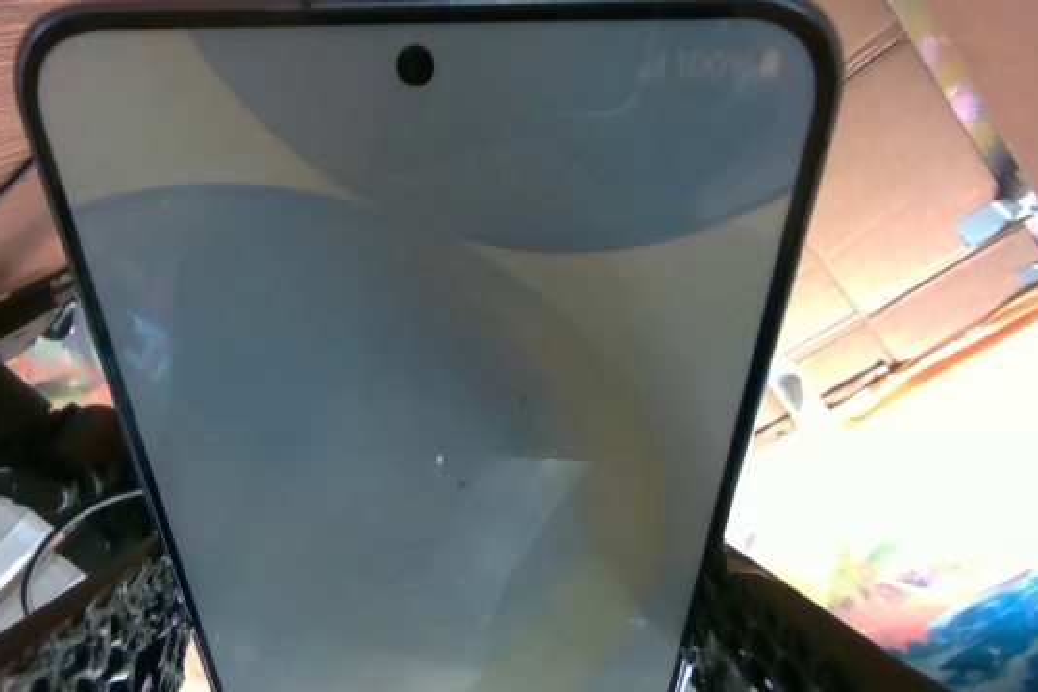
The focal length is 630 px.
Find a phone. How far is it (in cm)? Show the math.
Position in the image: (431, 366)
Edges: (98, 346), (773, 346)
Apparent span = 773 - 98 = 675 px
Physical span ≈ 7.7 cm
Depth = focal length · physical span / apparent span = 630 · 7.7 / 675 = 7.2 cm
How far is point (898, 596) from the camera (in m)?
1.116
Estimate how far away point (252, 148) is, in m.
0.062
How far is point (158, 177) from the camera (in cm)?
6.3
